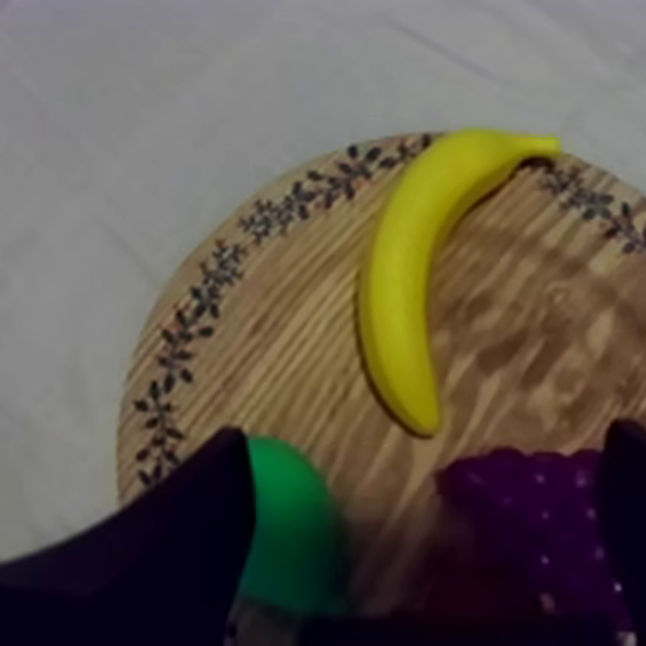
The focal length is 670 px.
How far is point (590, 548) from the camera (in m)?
0.26
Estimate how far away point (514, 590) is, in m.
0.26
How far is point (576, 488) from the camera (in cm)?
26.6
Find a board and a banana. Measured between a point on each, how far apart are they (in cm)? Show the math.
Board: pixel (562, 361), depth ≈ 32.0 cm
Banana: pixel (408, 258), depth ≈ 31.1 cm
Gap in the image plane ≈ 9.0 cm
Depth gap = 32.0 - 31.1 = 0.9 cm
Straight-line distance = √(gap in the image plane² + depth gap²) = √(9.0² + 0.9²) = 9.0 cm
